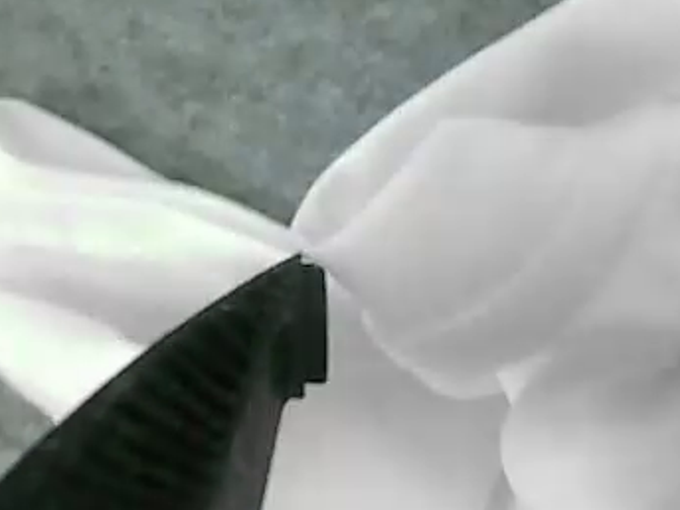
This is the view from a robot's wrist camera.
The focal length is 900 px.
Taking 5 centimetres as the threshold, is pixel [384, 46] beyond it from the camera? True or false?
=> true
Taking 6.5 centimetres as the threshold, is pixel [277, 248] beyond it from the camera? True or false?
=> true
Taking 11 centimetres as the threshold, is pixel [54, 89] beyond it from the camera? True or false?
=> true
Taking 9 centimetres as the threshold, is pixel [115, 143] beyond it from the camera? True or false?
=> true
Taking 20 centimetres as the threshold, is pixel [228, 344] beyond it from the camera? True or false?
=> false
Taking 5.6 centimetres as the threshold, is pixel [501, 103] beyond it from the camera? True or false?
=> true
